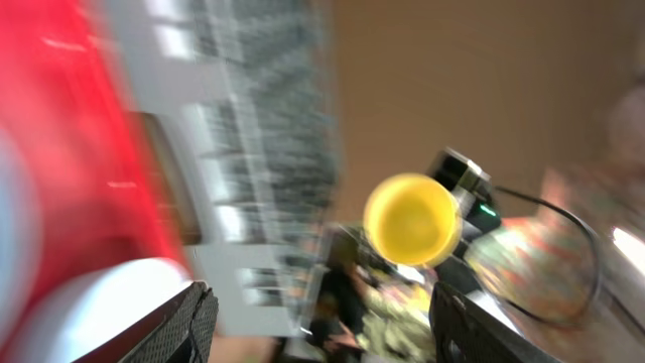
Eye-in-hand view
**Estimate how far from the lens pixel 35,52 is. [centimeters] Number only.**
20.5

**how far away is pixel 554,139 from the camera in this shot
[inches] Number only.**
33.8

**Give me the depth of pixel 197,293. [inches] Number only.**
3.3

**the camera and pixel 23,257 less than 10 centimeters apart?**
no

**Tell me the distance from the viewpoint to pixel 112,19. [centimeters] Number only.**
24.1

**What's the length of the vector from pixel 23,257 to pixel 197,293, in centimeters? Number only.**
18.8

